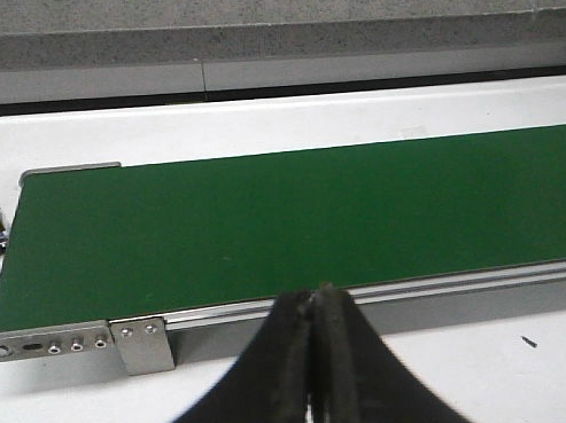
Estimate the camera's range to the spot at pixel x=281, y=197. Tell me briefly. Answer: About 45.7 centimetres from the camera.
how far away is the spot at pixel x=498, y=156 from the camera in this shot
Tell me briefly. Answer: The depth is 49.0 centimetres.
Is the spot at pixel x=36, y=342 located more distant from the camera compared to the spot at pixel x=511, y=61? (Y/N) Answer: N
Depth-wise, which is further back, the spot at pixel x=208, y=289 or the spot at pixel x=450, y=131? Tell me briefly. Answer: The spot at pixel x=450, y=131 sits farther back.
Depth to the spot at pixel x=122, y=159, please. Tell me briefly. Answer: About 58.8 centimetres from the camera.
Taking depth into account, what's the distance between the spot at pixel x=511, y=61 and the spot at pixel x=36, y=342? Tell me briefly. Answer: Around 58.9 centimetres.
